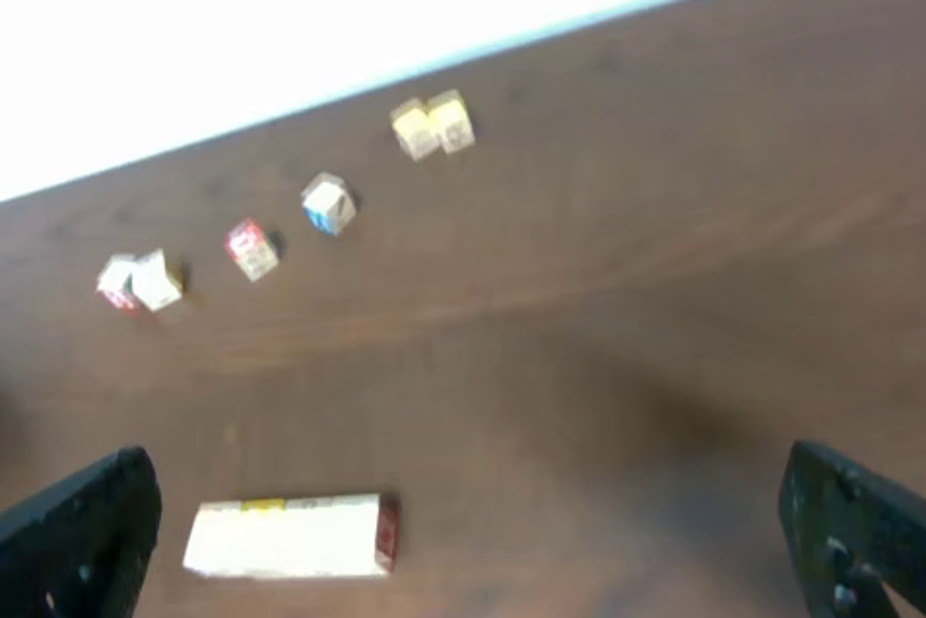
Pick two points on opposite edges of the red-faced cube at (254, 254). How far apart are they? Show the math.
Actual span ≈ 4.7 cm
Opposite edges: (235, 229), (268, 271)
Span in pixels = sqrt((268 - 235)^2 + (271 - 229)^2) = 53 px
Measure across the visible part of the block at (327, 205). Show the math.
Actual span ≈ 4.1 cm
Opposite edges: (312, 221), (347, 186)
Span in pixels = sqrt((347 - 312)^2 + (221 - 186)^2) = 49 px
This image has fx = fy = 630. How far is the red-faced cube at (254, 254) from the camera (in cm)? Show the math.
Distance from the camera = focal length * actual span / span in pixels = 630 * 4.7 / 53 = 55.9 cm
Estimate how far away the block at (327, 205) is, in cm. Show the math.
Distance from the camera = focal length * actual span / span in pixels = 630 * 4.1 / 49 = 52.7 cm
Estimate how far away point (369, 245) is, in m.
0.533
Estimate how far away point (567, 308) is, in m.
0.436
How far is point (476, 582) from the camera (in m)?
0.340
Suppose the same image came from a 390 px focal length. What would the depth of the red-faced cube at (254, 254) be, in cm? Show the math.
Distance from the camera = focal length * actual span / span in pixels = 390 * 4.7 / 53 = 34.6 cm
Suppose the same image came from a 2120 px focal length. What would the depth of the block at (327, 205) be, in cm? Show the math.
Distance from the camera = focal length * actual span / span in pixels = 2120 * 4.1 / 49 = 177.4 cm
